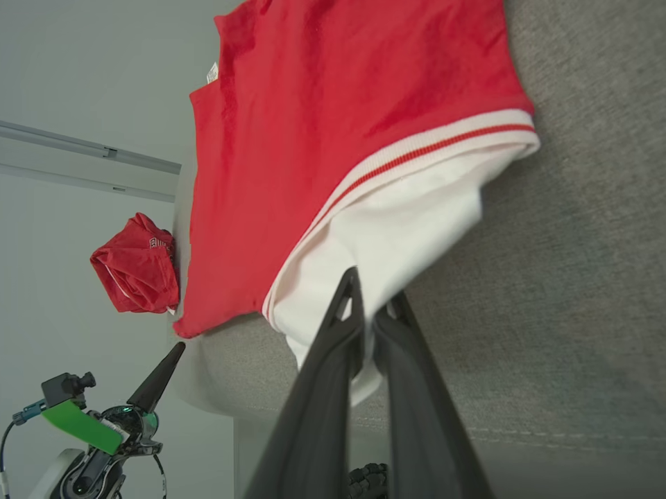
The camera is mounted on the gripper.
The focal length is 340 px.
The garment near (132, 265) — how wide is it in reality? In m, please. A rough figure will do. Tell me briefly.
The width across the garment near (132, 265) works out to 0.11 m.
What is the depth value of the garment near (132, 265)? In m, please. A rough figure will do. Tell me briefly.
The garment near (132, 265) appears at a camera distance of 0.46 m.
